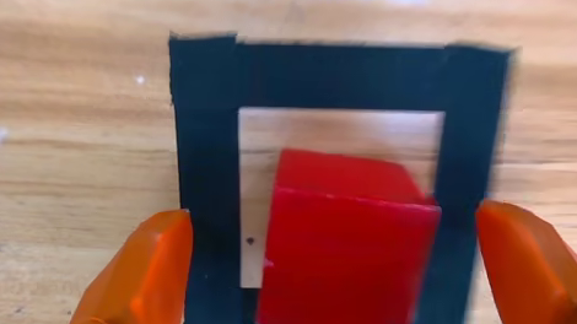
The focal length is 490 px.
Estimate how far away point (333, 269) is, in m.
0.114
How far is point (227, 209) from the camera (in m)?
0.160
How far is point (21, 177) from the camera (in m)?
0.156
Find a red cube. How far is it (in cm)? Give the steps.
Position in the image: (351, 222)
Opposite edges: (268, 237), (427, 259)
Size in the image = sqrt((427 - 268)^2 + (259 - 237)^2) = 161 px
Real size: about 3.7 cm
Depth = focal length * real size / size in the image = 490 * 3.7 / 161 = 11.3 cm
